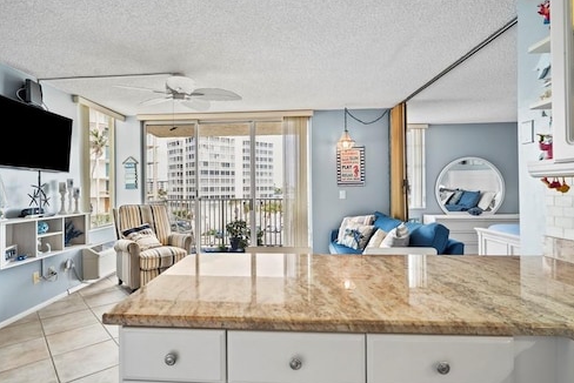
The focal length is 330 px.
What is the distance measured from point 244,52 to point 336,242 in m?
2.99

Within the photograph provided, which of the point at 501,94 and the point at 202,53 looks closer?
the point at 202,53

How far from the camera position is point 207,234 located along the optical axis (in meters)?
5.45

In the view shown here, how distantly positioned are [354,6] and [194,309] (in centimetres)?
203

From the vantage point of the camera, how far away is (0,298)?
282cm

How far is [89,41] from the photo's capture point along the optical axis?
2486 mm

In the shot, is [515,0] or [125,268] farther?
[125,268]

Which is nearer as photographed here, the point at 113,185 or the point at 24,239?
the point at 24,239

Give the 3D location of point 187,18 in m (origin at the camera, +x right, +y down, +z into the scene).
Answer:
(-0.68, -1.17, 2.20)

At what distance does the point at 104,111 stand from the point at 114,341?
10.7 ft

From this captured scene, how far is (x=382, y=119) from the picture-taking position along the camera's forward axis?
5175 millimetres

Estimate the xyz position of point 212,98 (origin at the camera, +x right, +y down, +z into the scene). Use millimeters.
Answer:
(-685, -848, 2972)

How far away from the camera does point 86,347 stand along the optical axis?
251 cm

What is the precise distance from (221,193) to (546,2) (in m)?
4.42

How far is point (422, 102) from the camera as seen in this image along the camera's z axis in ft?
15.8

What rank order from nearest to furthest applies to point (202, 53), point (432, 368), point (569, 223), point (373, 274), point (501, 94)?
1. point (432, 368)
2. point (373, 274)
3. point (569, 223)
4. point (202, 53)
5. point (501, 94)

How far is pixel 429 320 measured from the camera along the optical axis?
95cm

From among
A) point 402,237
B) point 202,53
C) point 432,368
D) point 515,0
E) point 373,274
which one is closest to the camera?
point 432,368

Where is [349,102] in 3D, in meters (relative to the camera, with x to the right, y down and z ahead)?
(0.85, -1.23, 4.67)

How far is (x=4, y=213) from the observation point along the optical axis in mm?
2718

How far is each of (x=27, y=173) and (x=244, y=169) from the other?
285 centimetres

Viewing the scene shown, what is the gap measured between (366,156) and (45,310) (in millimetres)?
4489

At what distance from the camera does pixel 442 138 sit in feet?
20.3
